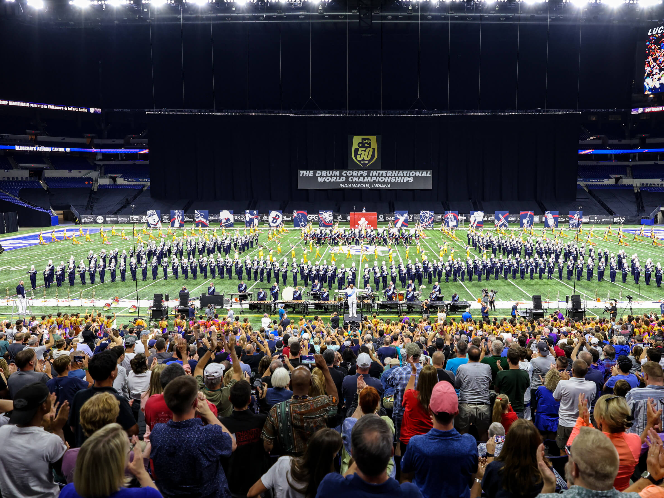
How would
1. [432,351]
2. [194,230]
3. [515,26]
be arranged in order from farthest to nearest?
1. [515,26]
2. [194,230]
3. [432,351]

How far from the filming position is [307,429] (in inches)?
140

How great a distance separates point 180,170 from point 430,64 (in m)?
27.3

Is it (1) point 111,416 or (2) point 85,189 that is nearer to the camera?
(1) point 111,416

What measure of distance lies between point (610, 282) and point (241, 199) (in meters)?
38.6

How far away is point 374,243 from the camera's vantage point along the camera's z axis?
32.0m

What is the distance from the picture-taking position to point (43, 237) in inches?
1538

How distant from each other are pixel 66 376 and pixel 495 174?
51455mm

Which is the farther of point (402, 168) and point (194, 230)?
point (402, 168)

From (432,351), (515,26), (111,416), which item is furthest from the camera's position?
(515,26)

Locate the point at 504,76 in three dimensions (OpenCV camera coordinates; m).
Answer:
(16.88, -16.91, 49.41)

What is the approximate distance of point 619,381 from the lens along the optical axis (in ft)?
14.6

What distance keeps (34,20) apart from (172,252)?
116 feet

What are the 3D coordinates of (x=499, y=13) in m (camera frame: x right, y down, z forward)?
(14.36, -20.18, 43.16)

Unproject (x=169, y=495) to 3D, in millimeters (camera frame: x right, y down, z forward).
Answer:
(-954, 1450, 3047)

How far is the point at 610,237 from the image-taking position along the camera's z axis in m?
37.2

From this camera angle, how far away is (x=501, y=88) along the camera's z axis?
163ft

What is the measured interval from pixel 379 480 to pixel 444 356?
398 centimetres

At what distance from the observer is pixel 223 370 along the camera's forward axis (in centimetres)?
526

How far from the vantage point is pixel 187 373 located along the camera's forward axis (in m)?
5.45

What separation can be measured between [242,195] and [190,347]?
150 feet

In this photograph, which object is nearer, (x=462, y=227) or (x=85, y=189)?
(x=462, y=227)

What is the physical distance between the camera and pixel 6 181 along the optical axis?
171 ft
